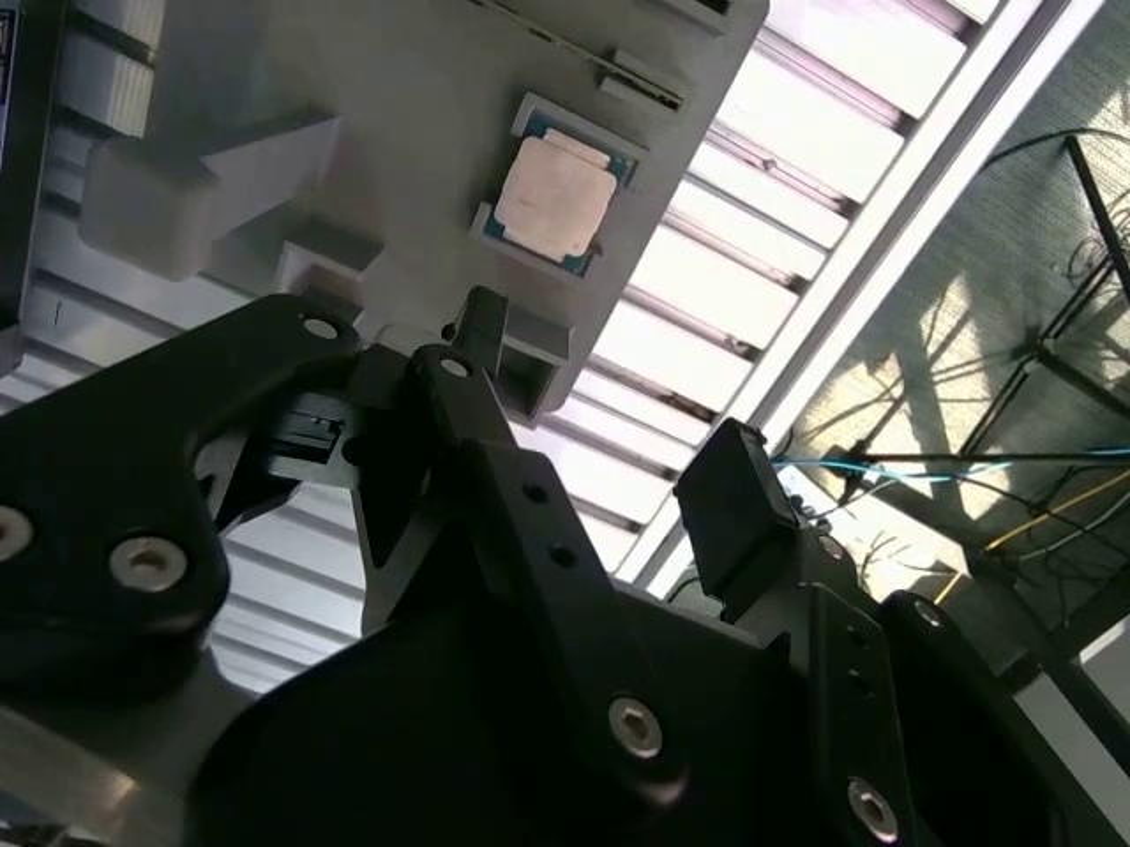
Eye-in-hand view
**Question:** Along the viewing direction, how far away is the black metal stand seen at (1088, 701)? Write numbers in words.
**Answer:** One hundred ten centimetres.

